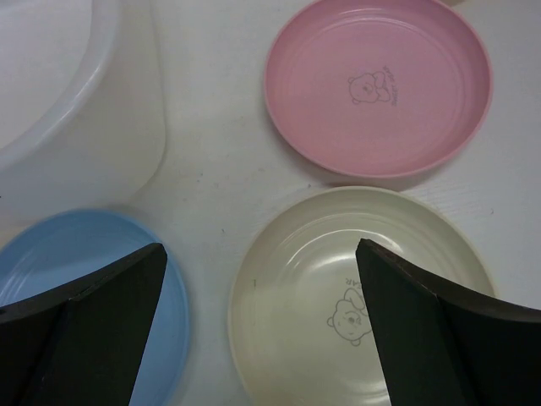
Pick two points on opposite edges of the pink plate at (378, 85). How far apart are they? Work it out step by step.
Real span ≈ 20.1 cm
Edges: (265, 88), (491, 88)
Span in pixels = 491 - 265 = 226 px
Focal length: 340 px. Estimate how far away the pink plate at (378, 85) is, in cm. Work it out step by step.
Distance from the camera = focal length · real span / span in pixels = 340 · 20.1 / 226 = 30.2 cm
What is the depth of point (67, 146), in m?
0.201
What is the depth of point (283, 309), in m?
0.273
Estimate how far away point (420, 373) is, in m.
0.086
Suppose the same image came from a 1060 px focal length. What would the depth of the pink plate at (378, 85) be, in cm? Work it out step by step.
Distance from the camera = focal length · real span / span in pixels = 1060 · 20.1 / 226 = 94.3 cm
